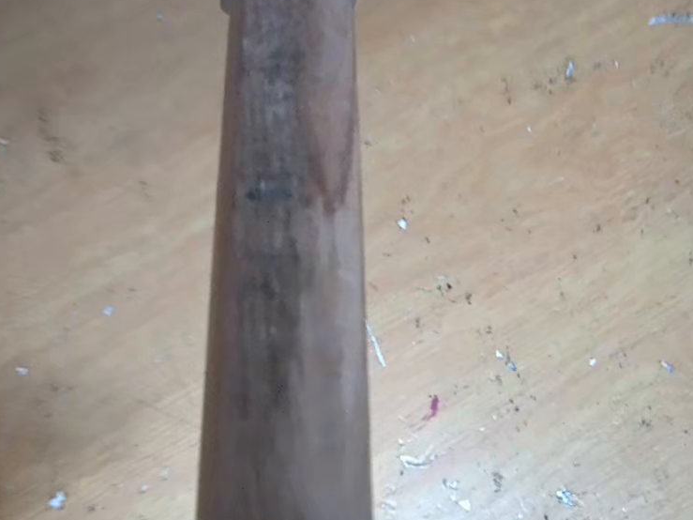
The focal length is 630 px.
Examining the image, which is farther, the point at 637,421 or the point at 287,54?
the point at 637,421

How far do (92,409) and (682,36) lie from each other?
1.060 ft

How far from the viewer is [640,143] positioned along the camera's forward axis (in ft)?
1.046

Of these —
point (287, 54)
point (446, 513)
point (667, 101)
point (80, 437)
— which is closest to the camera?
point (287, 54)

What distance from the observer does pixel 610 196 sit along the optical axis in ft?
1.035

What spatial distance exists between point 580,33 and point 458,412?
17.8 cm

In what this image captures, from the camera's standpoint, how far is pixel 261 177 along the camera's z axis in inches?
3.83

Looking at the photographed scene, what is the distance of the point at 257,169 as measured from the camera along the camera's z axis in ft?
0.321

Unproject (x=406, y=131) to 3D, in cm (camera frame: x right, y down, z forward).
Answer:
(2.7, -5.6, 30.0)

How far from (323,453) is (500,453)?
0.237m

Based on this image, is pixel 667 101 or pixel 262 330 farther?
pixel 667 101

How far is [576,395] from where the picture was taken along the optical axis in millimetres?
310

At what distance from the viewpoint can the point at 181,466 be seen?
279 mm

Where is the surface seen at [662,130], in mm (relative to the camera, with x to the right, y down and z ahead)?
(147, -58, 321)

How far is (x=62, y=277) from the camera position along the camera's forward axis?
0.273 m

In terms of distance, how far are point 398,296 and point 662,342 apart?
12.6cm

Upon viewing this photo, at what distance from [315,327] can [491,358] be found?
0.227 m

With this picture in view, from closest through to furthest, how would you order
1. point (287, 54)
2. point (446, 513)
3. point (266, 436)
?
point (266, 436), point (287, 54), point (446, 513)

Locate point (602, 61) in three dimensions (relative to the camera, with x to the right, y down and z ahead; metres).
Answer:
(0.119, -0.089, 0.317)

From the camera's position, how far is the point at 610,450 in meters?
0.312

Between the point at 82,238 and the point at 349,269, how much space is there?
0.216m

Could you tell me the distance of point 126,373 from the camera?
27.7 centimetres

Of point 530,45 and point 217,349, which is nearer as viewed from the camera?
point 217,349
